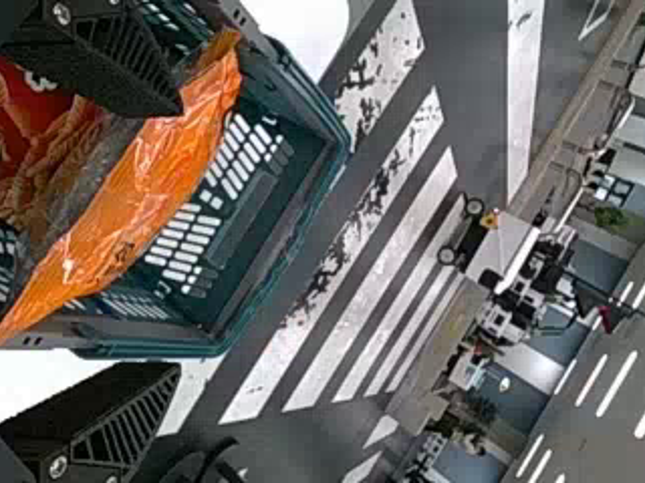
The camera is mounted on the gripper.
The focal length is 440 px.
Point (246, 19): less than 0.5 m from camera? yes
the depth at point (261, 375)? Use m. approximately 2.55 m
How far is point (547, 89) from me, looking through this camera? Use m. approximately 4.63 m
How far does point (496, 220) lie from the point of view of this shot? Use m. approximately 4.07 m
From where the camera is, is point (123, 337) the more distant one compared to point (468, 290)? no
